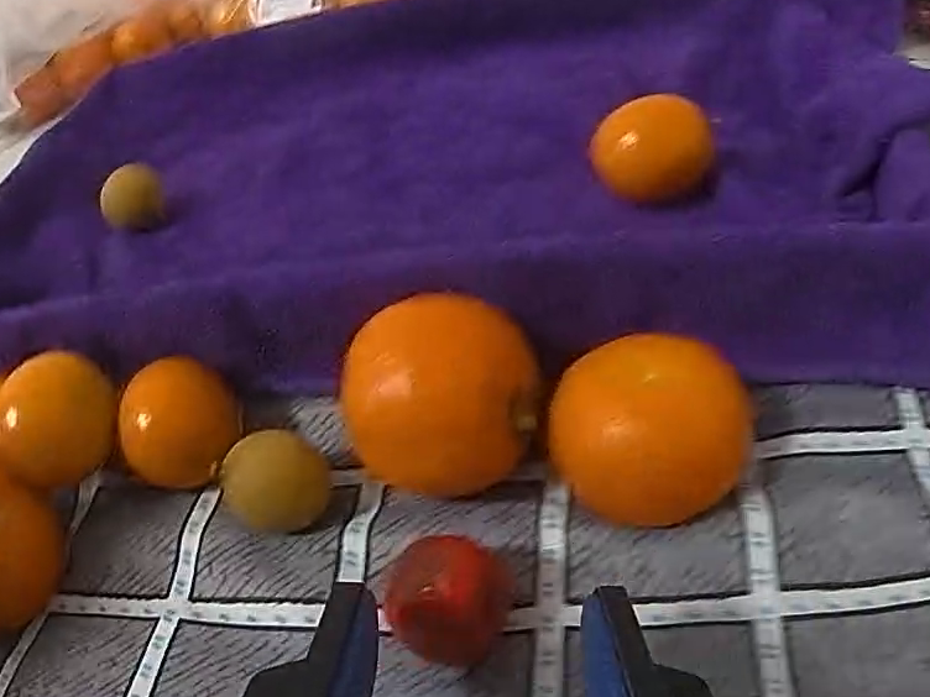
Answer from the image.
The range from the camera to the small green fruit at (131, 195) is 25.4 centimeters.
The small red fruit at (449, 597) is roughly 2.5 centimeters across.
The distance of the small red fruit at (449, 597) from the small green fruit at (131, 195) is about 20.8 centimeters.
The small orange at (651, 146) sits 20.2 centimeters from the camera.
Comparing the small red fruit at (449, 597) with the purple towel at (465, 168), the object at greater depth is the purple towel.
